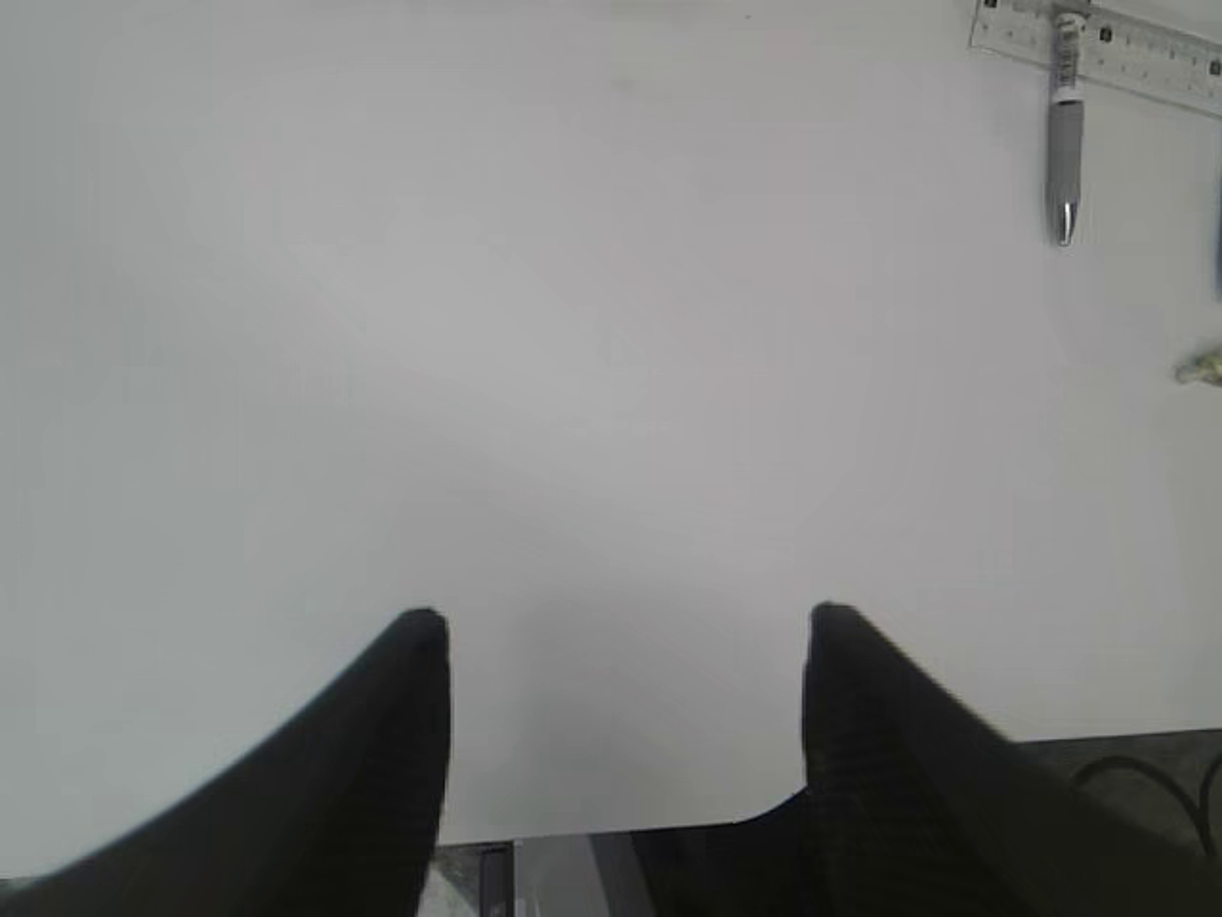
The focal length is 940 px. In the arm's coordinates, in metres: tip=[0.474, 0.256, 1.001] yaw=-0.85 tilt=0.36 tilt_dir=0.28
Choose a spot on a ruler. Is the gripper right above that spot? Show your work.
Ruler: pixel (1135, 56)
Where the gripper would land: (521, 483)
Offset right in the image: about 0.244 m
Offset up in the image: about 0.169 m
Image right, in the arm's axes = (cos(yaw), sin(yaw)) = (cos(-0.85), sin(-0.85)) = (0.660, -0.751)
Image up, in the arm's axes = (-sin(yaw), cos(yaw)) = (0.751, 0.660)
Move = offset right * image right + offset up * image up = 0.244 * (0.660, -0.751) + 0.169 * (0.751, 0.660) = (0.288, -0.072) m
Goal = tip + move = (0.474, 0.256) + (0.288, -0.072) = (0.762, 0.184) m
Distance to move = sqrt(0.288^2 + (-0.072)^2) = 0.297 m
Lined up (within 0.02 m)? 0.297 >= 0.02, so no
